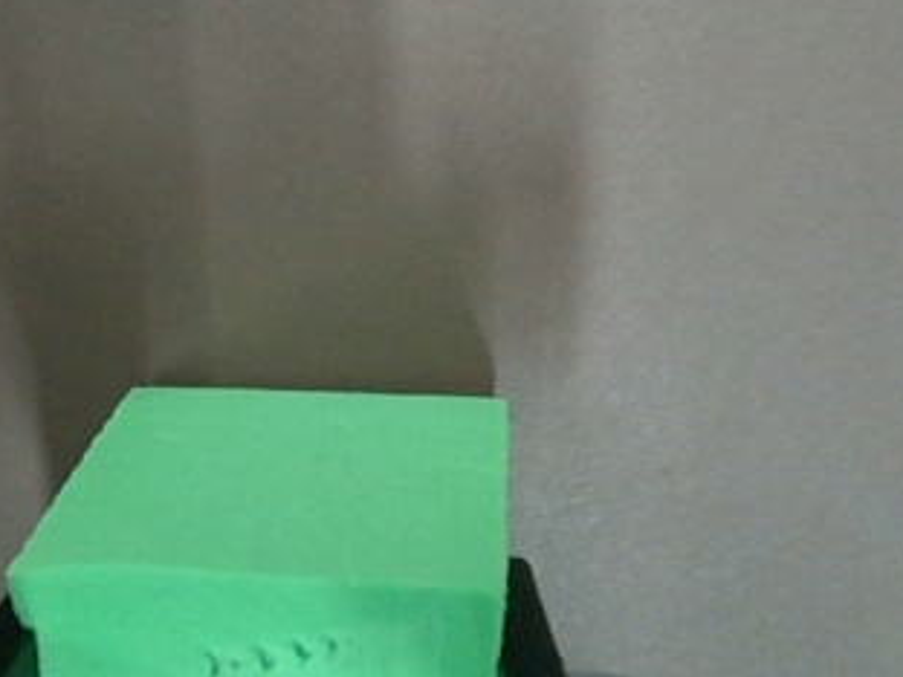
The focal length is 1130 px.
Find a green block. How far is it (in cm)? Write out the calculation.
Location: (259, 585)
Edge pixels: (41, 650), (496, 650)
Apparent span = 496 - 41 = 455 px
Real span: about 5.3 cm
Depth = focal length * real span / apparent span = 1130 * 5.3 / 455 = 13.2 cm
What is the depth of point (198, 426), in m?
0.168
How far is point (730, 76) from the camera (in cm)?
17.5
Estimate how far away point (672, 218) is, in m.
0.180
